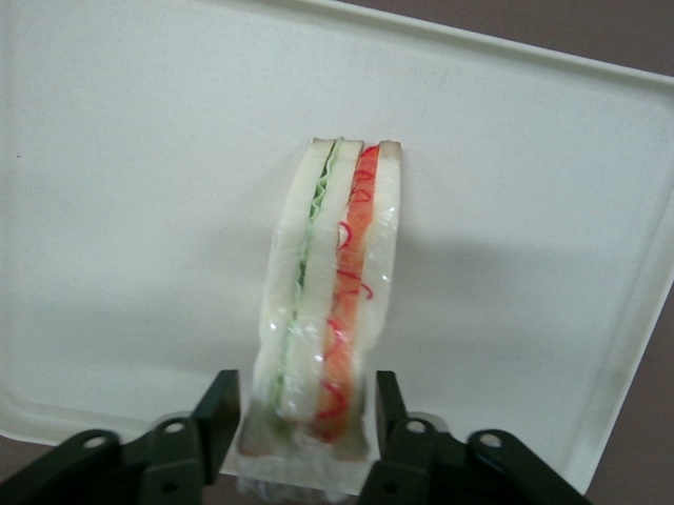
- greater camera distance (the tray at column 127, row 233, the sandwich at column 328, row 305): The tray.
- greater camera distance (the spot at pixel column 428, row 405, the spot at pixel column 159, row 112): The spot at pixel column 428, row 405.
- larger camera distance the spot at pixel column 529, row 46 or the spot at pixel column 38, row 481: The spot at pixel column 529, row 46.
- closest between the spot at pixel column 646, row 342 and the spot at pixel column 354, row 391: The spot at pixel column 354, row 391.
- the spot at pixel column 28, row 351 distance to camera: 23.8 cm.
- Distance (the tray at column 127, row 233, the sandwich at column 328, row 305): 14.0 cm.
